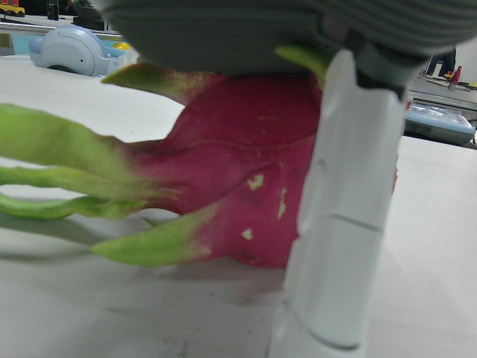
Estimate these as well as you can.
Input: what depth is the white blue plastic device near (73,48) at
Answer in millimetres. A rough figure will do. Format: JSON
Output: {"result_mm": 511}
